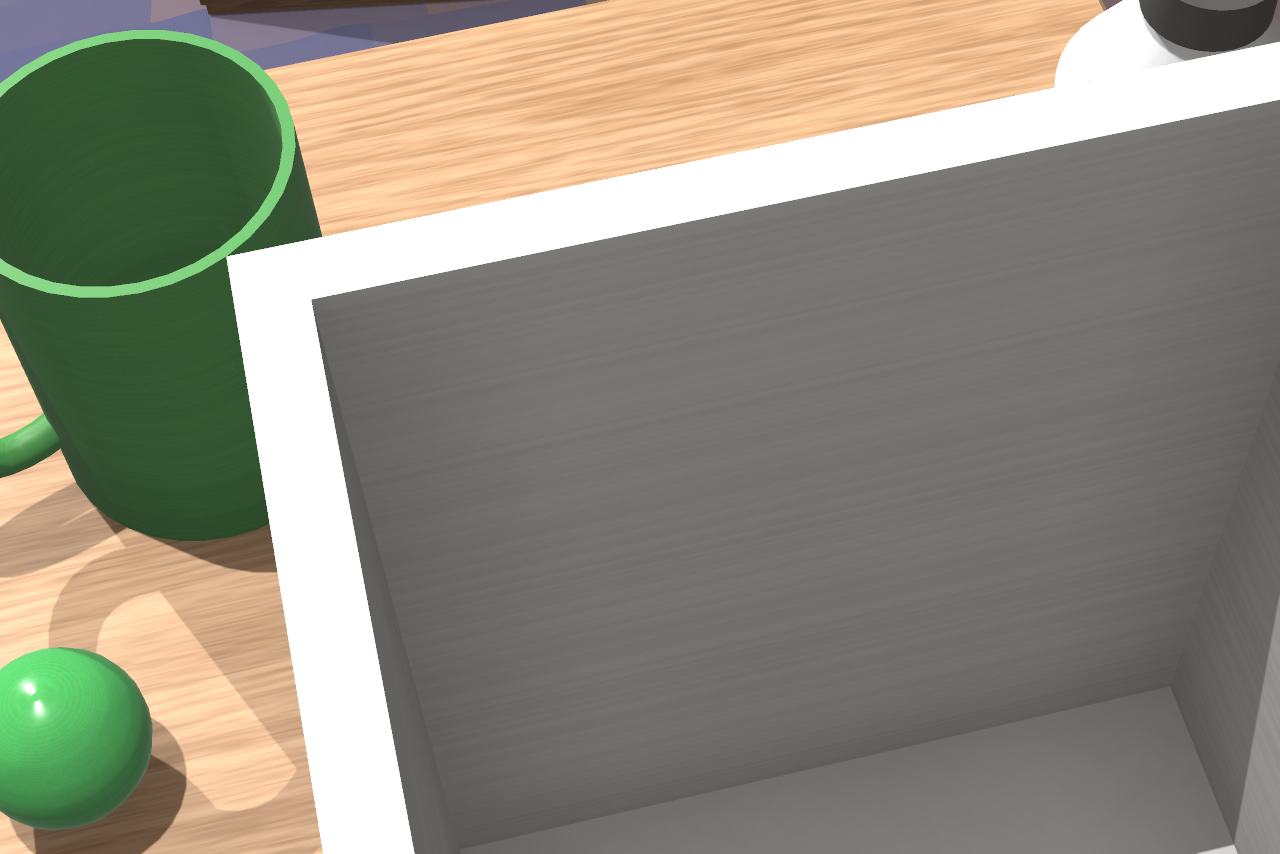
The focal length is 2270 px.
The spot at (517,539) and the spot at (1201,546) differ in depth, and the closer of them is the spot at (517,539).
The distance from the camera to the ball near (69,738) is 51.7 cm.
The range from the camera to the spot at (125,596) is 58.2 cm.
Between the spot at (148,158) and the spot at (1261,601), the object deeper in the scene is the spot at (148,158).
The spot at (63,796) sits 51.9 cm from the camera.
From the ball near (69,738) to the spot at (517,539) it is 14.7 cm.
